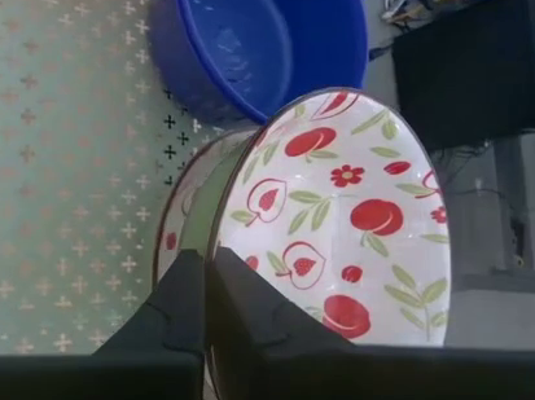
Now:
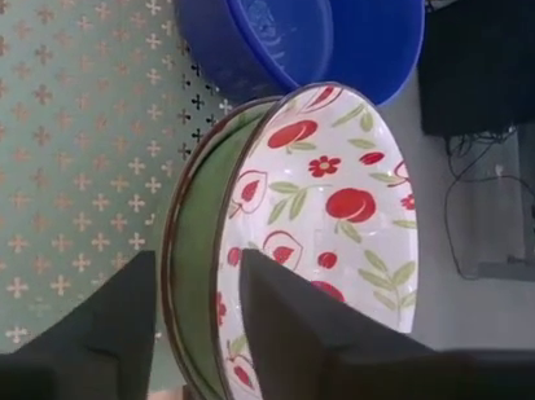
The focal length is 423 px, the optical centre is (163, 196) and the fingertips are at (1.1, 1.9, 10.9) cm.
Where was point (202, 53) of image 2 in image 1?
[174, 79]
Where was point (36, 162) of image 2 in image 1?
[23, 177]
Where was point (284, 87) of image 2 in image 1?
[241, 108]
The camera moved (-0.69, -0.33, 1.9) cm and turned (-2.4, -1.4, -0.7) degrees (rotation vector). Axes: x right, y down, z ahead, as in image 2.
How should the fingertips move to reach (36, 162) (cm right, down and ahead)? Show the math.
In image 1: (23, 177)
Lens distortion: small
With the camera's turn undone = (23, 177) rotated by (2.4, 1.4, 0.7) degrees = (34, 158)
Shift in y = 158 - 162 = -4 px, too small to triangulate
Depth ≈ 15.4 cm
Right of the camera = (x - centre x) × depth / focal length = (36 - 163) × 15.4 / 423 = -4.6 cm
Down from the camera = (y - centre y) × depth / focal length = (162 - 196) × 15.4 / 423 = -1.2 cm
From the fingertips = (right, down, depth) - fingertips = (-4.6, -1.2, 15.4) - (1.1, 1.9, 10.9) = (-5.7, -3.1, 4.5) cm
Between the fingers? no
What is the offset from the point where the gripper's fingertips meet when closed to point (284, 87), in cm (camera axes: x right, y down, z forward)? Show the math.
In image 1: (241, 108)
Lens distortion: small
With the camera's turn undone = (241, 108) rotated by (2.4, 1.4, 0.7) degrees = (254, 90)
Shift in x = 254 - 284 = -30 px
Pixels from centre = 254 - 163 = 91 px
Depth = (focal length × move right - pixels from centre × move ahead) / shift = (423 × (-0.69) - 91 × 1.9) / (-30) = (-291.87 - 172.9) / (-30) = -464.77 / (-30) = 15.5 cm
Right of the camera = (x - centre x) × depth / focal length = (284 - 163) × 15.5 / 423 = 4.4 cm
Down from the camera = (y - centre y) × depth / focal length = (87 - 196) × 15.5 / 423 = -4.0 cm
From the fingertips = (right, down, depth) - fingertips = (4.4, -4.0, 15.5) - (1.1, 1.9, 10.9) = (3.3, -5.9, 4.6) cm
Between the fingers? no
